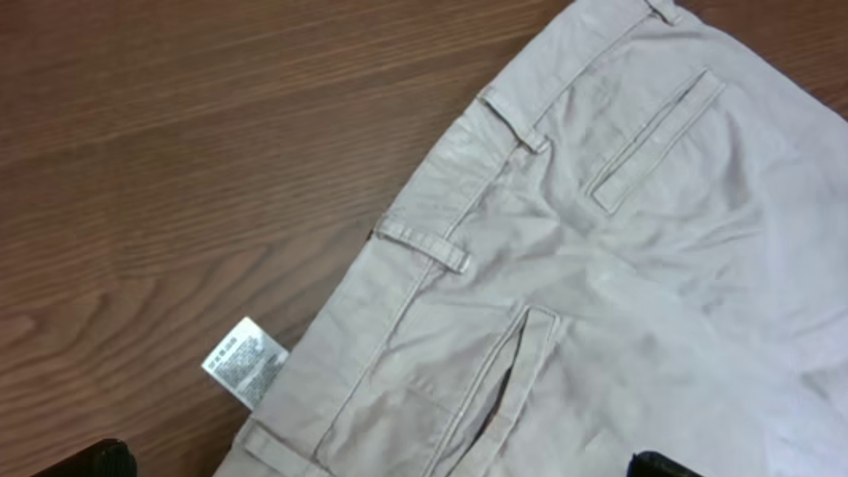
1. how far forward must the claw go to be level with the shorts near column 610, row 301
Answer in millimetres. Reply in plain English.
Only counting the approach direction, the shorts near column 610, row 301 is forward of the fingertip plane by 195 mm.
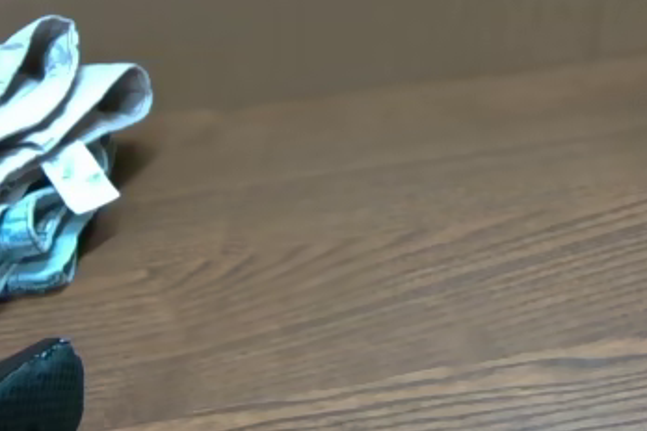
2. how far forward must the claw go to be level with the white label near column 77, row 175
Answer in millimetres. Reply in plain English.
Only counting the approach direction, the white label near column 77, row 175 is forward of the fingertip plane by 287 mm.
